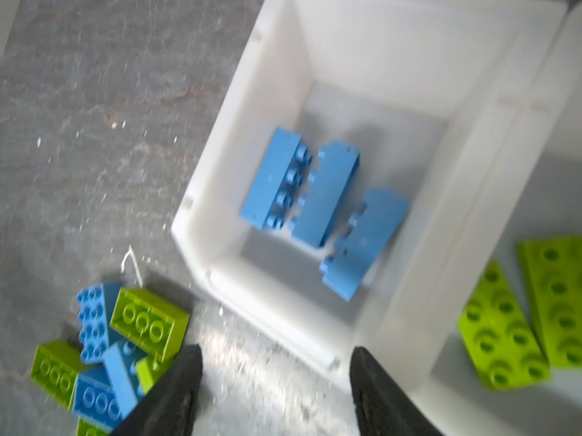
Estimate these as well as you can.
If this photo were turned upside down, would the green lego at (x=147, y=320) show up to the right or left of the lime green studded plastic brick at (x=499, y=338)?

Right.

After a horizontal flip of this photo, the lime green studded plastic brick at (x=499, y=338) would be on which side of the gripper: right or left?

Left.

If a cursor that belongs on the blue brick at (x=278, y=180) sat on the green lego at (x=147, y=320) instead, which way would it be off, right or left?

Left.

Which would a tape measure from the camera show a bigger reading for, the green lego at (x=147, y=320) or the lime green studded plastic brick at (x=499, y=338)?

The green lego.

